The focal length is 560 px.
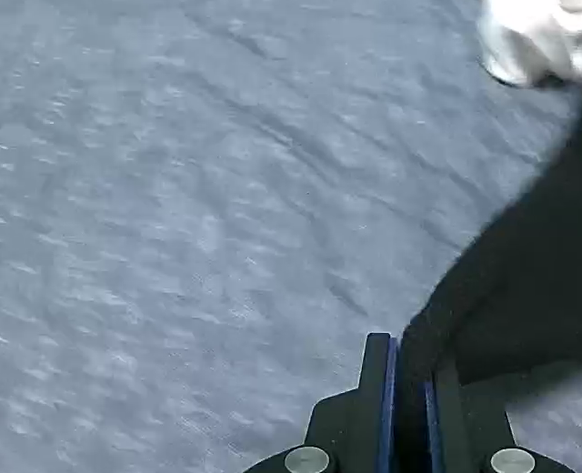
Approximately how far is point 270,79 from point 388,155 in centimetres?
8.3

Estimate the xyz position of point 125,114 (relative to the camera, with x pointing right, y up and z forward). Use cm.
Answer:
(-9.4, 6.5, 29.6)

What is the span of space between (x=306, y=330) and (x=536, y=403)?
0.353 ft

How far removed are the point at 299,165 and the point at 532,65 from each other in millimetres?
152

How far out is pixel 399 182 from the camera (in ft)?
0.900

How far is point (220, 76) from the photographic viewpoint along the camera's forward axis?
1.017 ft

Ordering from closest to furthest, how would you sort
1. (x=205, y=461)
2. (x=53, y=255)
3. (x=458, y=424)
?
(x=458, y=424)
(x=205, y=461)
(x=53, y=255)

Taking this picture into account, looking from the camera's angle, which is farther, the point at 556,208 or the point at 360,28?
the point at 360,28

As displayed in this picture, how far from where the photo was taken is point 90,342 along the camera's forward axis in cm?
23.4

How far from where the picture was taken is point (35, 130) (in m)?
0.290

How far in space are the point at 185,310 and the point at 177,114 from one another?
0.368 feet

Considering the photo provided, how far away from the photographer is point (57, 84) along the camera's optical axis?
307 mm

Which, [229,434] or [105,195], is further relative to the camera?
[105,195]

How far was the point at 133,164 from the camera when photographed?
27.9cm

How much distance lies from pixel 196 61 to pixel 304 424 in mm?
210

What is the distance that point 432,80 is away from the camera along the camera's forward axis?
31.1 cm

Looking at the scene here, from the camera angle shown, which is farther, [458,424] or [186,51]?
[186,51]

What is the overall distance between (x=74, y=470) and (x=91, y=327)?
0.064 meters

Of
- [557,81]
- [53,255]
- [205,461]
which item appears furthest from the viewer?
[557,81]

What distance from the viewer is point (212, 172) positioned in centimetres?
27.7

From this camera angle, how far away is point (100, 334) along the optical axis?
0.773 ft

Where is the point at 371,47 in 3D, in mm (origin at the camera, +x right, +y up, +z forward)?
(47, 114, 324)

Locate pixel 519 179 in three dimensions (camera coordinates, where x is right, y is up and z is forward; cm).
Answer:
(12.0, 3.0, 27.6)
